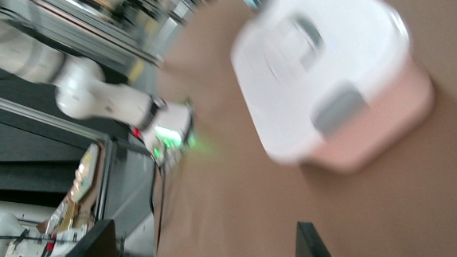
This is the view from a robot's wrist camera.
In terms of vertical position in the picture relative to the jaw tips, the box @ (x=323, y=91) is further up.
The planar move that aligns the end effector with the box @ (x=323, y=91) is 13.2 cm right and 6.4 cm up.
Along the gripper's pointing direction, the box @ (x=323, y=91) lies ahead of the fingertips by 23.3 cm.
